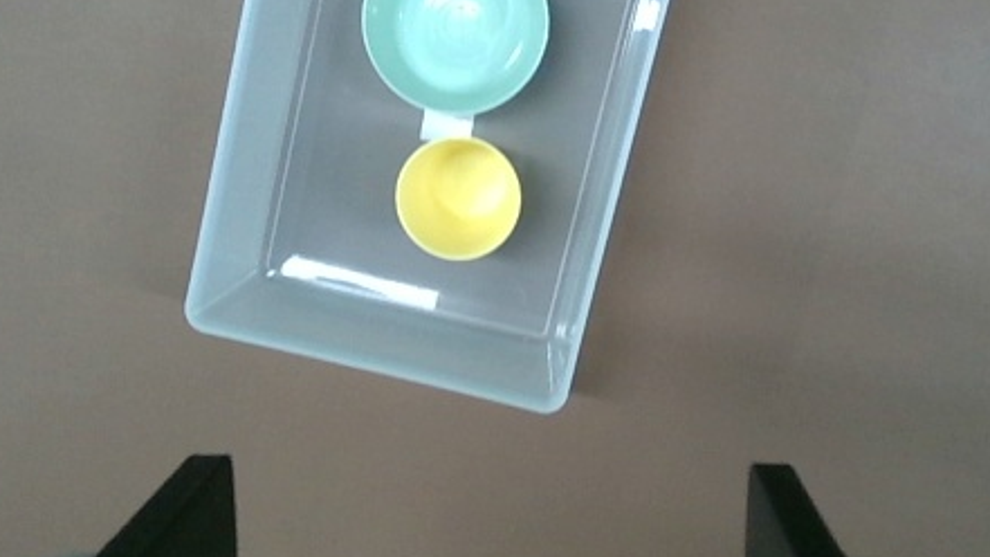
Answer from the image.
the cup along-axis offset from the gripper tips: 421 mm
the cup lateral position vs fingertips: Left: 51 mm
